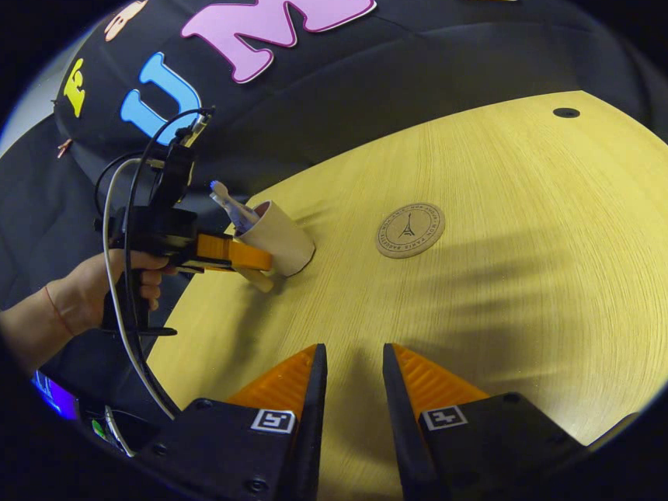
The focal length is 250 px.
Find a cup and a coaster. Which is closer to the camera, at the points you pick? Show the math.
Cup: at (284, 242), depth ≈ 33.9 cm
Coaster: at (410, 231), depth ≈ 29.3 cm
Depths: 29.3 < 33.9
Closer: coaster
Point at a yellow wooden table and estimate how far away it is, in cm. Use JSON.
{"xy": [542, 262], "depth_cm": 16.3}
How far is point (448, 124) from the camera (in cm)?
43.9
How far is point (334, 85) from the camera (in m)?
0.448
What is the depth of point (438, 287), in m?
0.216
